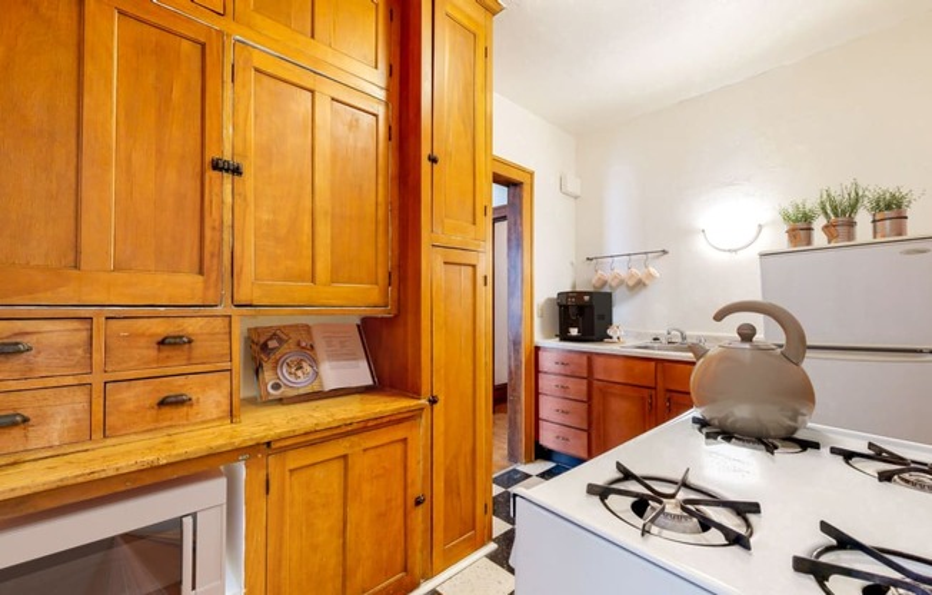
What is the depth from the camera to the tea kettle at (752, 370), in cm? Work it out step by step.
Opposite edges: (754, 300), (754, 438)
Real span across the view ~ 32.3 cm
Apparent span = 438 - 300 = 138 px
Focal length ~ 390 px
Depth = focal length * real span / apparent span = 390 * 32.3 / 138 = 91.3 cm
